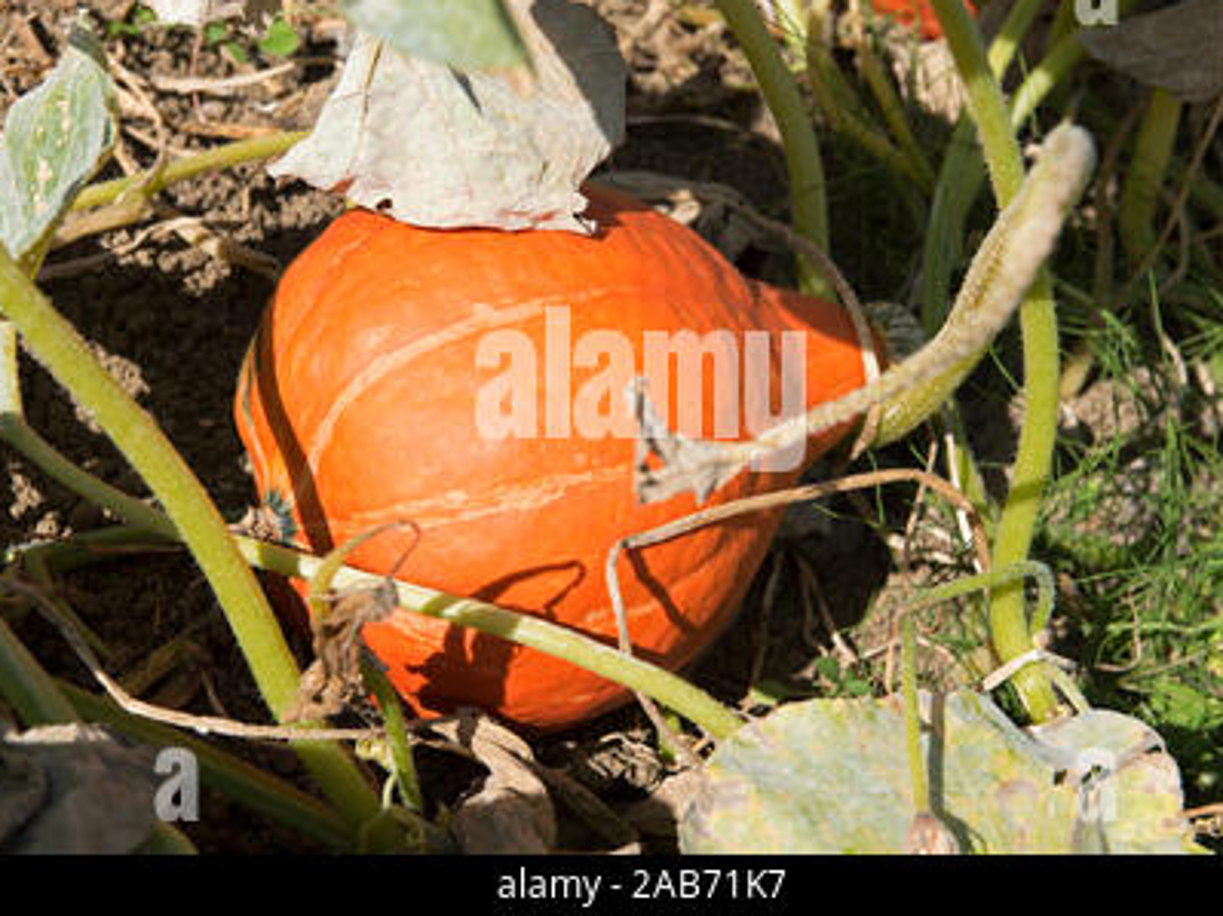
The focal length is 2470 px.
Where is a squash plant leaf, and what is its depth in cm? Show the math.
Pixel: (970, 785)
Edge pixels: (700, 785), (1178, 785)
Size in the image = 1178 − 700 = 478 px
Actual size ≈ 13.7 cm
Distance = focal length × actual size / size in the image = 2470 × 13.7 / 478 = 70.8 cm
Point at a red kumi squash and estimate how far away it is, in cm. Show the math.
Pixel: (531, 494)
Edge pixels: (249, 366), (777, 513)
Size in the image = √((777 − 249)² + (513 − 366)²) = 548 px
Actual size ≈ 16.9 cm
Distance = focal length × actual size / size in the image = 2470 × 16.9 / 548 = 76.2 cm
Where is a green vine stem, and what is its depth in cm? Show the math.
Pixel: (415, 598)
Edge pixels: (41, 464), (740, 721)
Size in the image = √((740 − 41)² + (721 − 464)²) = 745 px
Actual size ≈ 22.0 cm
Distance = focal length × actual size / size in the image = 2470 × 22.0 / 745 = 72.9 cm
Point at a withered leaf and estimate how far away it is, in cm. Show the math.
Pixel: (473, 127)
Edge pixels: (271, 173), (623, 84)
Size in the image = √((623 − 271)² + (173 − 84)²) = 363 px
Actual size ≈ 11.2 cm
Distance = focal length × actual size / size in the image = 2470 × 11.2 / 363 = 76.2 cm
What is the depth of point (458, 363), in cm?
75.2
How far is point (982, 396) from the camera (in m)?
0.951
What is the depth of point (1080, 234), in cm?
96.6
